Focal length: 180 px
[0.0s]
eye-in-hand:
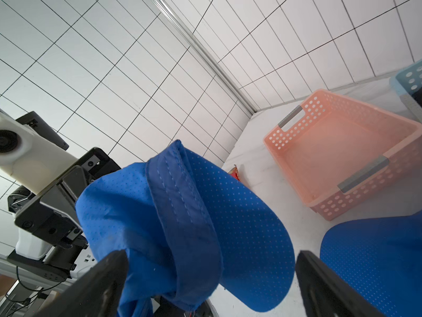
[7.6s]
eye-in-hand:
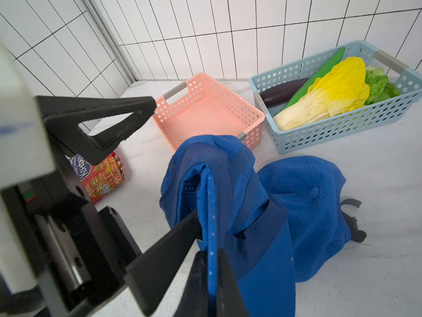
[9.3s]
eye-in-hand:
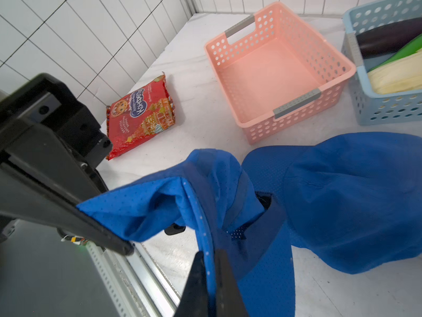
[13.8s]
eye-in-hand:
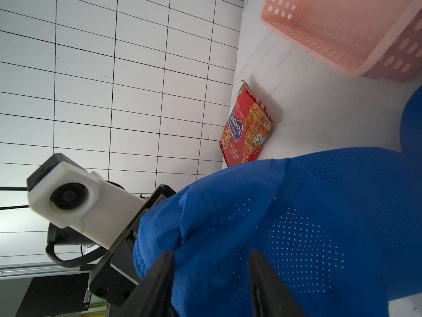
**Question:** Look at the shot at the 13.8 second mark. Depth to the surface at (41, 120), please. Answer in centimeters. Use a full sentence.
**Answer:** From the lens, the surface at (41, 120) is about 56.5 centimetres away.

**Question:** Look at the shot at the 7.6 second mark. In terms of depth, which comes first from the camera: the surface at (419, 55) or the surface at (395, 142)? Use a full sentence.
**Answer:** Comparing how far the surface at (419, 55) and the surface at (395, 142) are from the camera, the nearer is the surface at (395, 142).

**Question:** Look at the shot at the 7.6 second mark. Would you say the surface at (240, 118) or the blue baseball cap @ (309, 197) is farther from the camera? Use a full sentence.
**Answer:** Looking at the surface at (240, 118) and the blue baseball cap @ (309, 197), the one further back is the surface at (240, 118).

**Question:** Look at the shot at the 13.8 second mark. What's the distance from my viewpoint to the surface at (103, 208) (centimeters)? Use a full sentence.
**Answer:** The distance between the camera and the surface at (103, 208) comes out to 15.3 centimetres.

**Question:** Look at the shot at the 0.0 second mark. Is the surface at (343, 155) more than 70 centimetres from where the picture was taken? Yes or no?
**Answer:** no

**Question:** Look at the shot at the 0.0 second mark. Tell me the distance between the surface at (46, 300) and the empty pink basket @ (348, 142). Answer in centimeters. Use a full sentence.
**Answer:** The empty pink basket @ (348, 142) lies at a distance from the surface at (46, 300) of about 118.8 centimetres.

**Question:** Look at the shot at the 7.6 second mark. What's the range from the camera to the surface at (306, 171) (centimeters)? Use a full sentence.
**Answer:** The range from the camera to the surface at (306, 171) is 28.7 centimetres.

